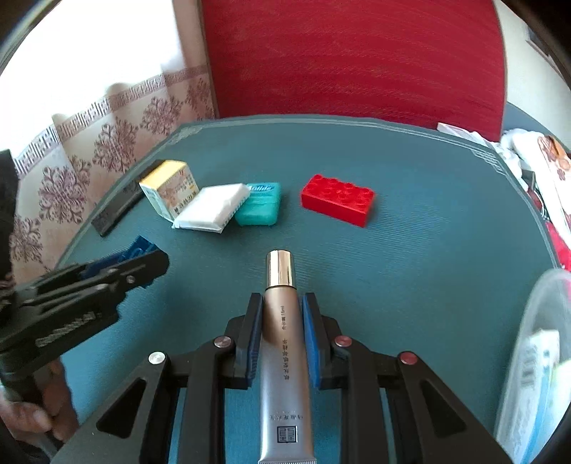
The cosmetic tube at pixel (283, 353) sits nine centimetres from the camera.
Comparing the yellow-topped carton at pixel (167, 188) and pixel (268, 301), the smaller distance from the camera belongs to pixel (268, 301).
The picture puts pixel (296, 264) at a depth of seventeen centimetres.
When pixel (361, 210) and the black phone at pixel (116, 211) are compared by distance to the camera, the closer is pixel (361, 210).
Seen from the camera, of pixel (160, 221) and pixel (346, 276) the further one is pixel (160, 221).
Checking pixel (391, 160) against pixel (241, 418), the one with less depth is pixel (241, 418).
